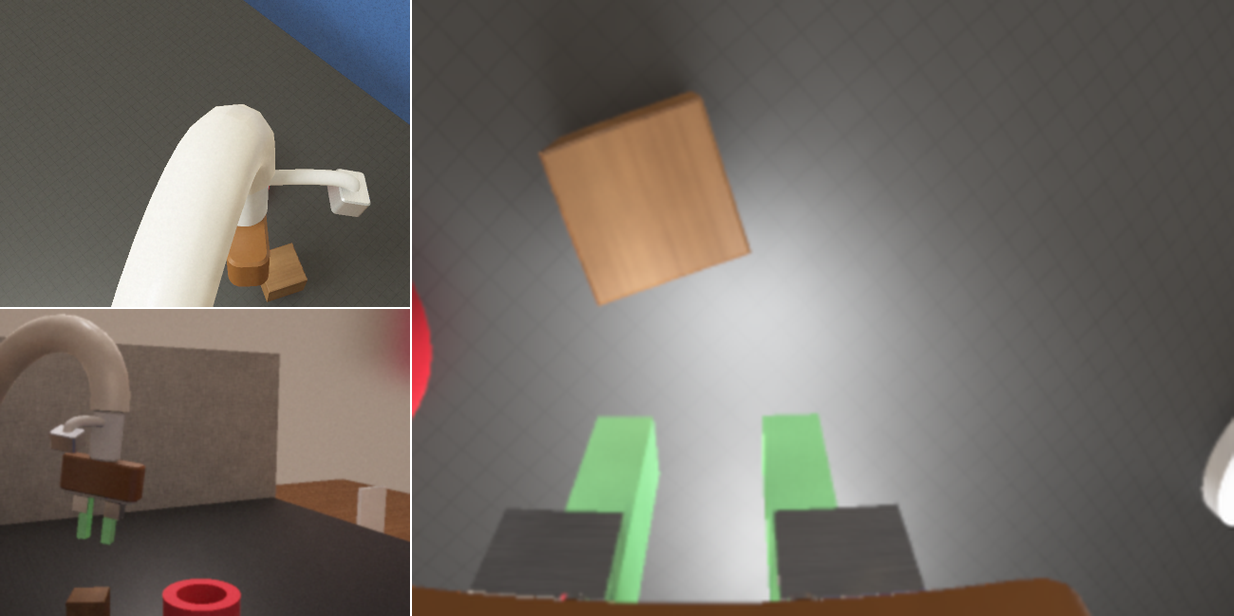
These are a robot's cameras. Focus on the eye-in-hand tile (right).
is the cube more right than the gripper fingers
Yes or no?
No
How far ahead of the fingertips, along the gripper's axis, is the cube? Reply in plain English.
Approx. 0.065 m.
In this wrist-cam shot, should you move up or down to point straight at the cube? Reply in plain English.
Shift up, then it points at the cube.
